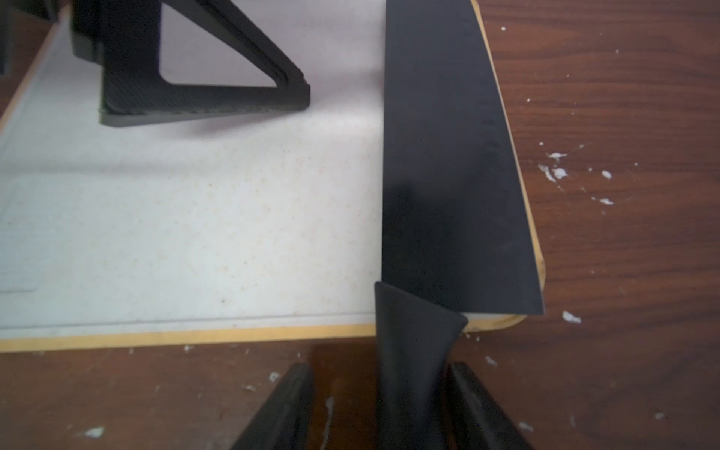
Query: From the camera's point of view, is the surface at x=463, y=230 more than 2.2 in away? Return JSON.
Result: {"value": true}
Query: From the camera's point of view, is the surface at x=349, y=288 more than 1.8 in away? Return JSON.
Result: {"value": true}
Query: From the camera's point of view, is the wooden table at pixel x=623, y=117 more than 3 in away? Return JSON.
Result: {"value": true}
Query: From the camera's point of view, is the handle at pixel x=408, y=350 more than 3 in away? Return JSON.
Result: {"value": true}
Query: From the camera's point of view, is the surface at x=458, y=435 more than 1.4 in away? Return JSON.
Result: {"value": true}
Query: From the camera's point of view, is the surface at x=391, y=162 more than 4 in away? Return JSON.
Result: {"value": true}
